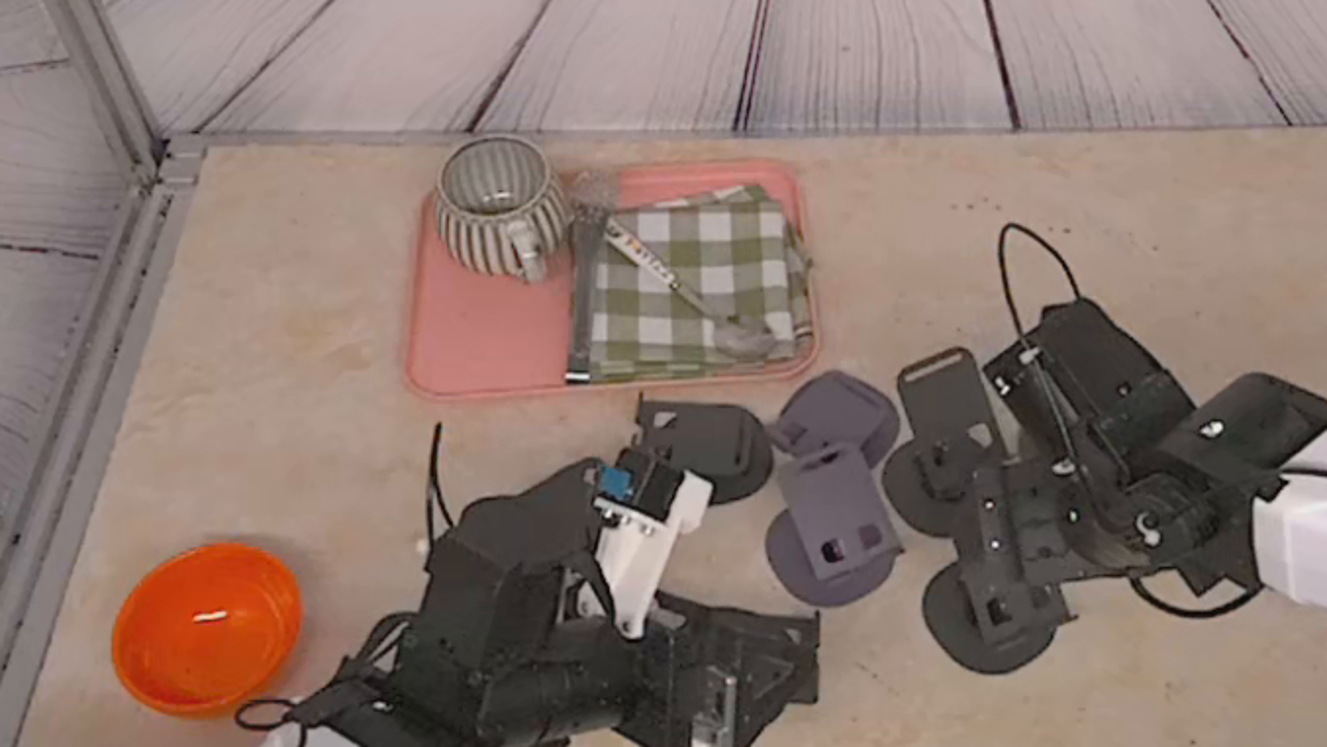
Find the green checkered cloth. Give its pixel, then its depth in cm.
(737, 251), 114.4 cm
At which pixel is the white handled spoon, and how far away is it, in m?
(751, 338), 1.078 m
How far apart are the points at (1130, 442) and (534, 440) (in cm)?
50.6
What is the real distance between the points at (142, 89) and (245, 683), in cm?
56.6
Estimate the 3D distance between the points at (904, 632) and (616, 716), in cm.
26.1
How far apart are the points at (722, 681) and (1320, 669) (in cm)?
42.3
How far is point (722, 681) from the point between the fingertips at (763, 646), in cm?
10.3
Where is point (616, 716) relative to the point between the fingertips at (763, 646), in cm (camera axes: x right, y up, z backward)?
-7.5, -1.2, 8.7
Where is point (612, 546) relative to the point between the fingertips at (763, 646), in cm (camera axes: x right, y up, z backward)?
-7.9, 6.9, 6.4
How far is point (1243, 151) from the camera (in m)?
1.244
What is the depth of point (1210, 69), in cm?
122.5
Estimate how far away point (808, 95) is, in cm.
124.8
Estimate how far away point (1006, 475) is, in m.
0.787
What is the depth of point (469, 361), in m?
1.086
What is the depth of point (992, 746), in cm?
90.2
